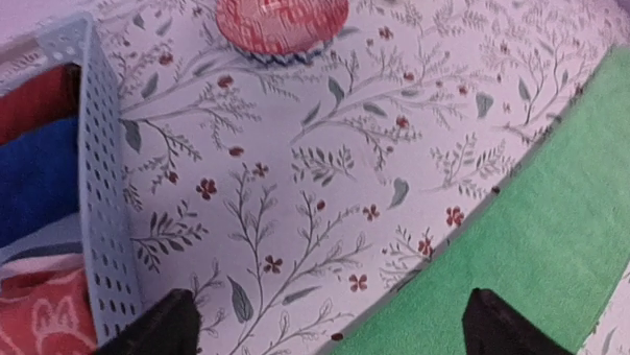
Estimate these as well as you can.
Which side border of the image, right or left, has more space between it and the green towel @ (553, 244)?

Left

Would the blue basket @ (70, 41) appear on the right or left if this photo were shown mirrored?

Right

